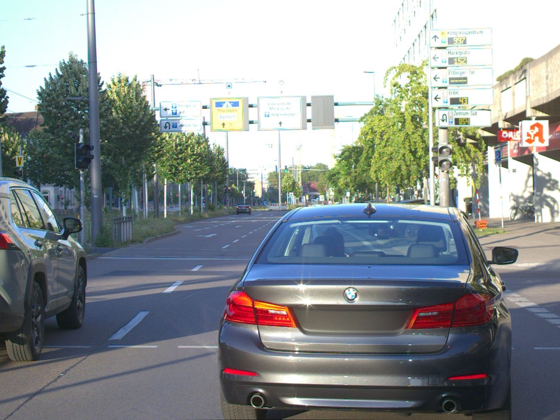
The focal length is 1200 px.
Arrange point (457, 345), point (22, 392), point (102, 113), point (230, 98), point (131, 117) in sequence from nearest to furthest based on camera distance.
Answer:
point (457, 345) < point (22, 392) < point (102, 113) < point (131, 117) < point (230, 98)

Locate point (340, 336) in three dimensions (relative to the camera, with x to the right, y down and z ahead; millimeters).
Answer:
(343, 711, 6762)

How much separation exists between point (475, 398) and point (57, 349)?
6.25m

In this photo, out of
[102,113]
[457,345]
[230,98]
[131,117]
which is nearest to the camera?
[457,345]

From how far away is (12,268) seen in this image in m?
9.94

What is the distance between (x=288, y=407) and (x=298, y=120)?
61.7 m

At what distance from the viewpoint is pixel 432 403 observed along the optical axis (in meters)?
6.49

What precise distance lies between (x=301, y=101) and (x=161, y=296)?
50647 mm

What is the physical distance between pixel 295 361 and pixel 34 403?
2.81 meters

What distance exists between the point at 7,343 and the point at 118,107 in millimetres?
35420

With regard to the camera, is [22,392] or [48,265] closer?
[22,392]

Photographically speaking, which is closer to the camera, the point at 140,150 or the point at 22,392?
the point at 22,392

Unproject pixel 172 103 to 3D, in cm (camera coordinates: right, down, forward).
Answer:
(-614, -602, 6831)

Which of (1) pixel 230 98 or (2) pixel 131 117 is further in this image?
(1) pixel 230 98

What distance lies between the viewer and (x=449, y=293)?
6.60 meters

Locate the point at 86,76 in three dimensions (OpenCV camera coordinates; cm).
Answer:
(-725, -499, 4501)

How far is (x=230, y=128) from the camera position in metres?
68.3

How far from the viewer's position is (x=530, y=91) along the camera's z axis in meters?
50.9

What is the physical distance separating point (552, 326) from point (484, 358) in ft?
25.7

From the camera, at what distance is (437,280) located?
6.84 m

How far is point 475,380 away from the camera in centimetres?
654

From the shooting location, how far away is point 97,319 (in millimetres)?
14586

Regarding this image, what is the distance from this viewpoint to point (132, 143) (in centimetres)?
5544
